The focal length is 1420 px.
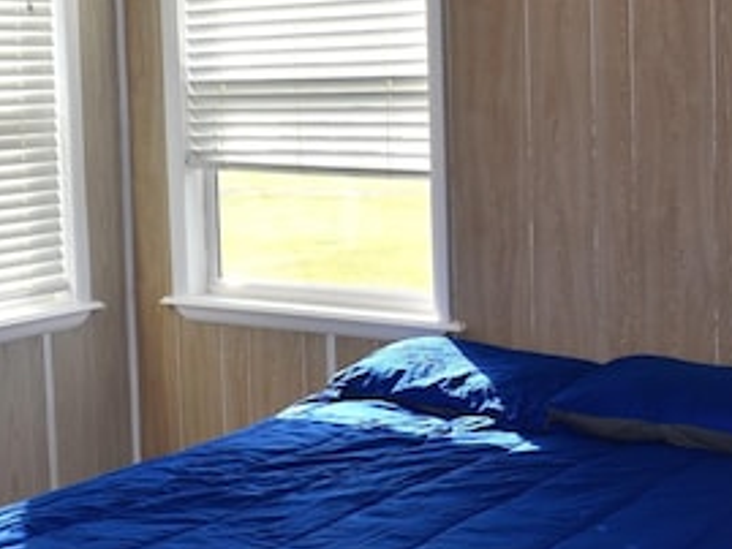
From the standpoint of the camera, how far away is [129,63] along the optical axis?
466 cm

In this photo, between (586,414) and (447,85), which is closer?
(586,414)

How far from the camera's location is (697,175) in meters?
3.65

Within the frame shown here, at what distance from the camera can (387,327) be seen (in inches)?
164

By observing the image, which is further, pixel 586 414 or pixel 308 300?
pixel 308 300

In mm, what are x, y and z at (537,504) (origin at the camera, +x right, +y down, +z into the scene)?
(330, 445, 2842)

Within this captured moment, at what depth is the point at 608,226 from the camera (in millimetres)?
3812

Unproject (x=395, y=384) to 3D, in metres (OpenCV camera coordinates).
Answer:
(0.07, 0.28, 3.66)

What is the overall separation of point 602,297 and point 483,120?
591 millimetres

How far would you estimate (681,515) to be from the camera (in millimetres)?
2753

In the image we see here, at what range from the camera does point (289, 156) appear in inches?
174

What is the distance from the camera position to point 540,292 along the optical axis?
3.95 m

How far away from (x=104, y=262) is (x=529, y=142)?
155 cm

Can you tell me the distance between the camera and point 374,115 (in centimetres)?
422

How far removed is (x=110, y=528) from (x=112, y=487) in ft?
0.93

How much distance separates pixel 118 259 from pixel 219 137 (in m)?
0.56

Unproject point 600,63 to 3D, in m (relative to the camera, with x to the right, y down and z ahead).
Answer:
(0.61, -0.56, 3.77)

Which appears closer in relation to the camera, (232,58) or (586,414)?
(586,414)

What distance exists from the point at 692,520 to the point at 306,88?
2069 mm

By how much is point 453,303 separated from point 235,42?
3.61ft

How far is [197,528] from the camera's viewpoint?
2.76 m
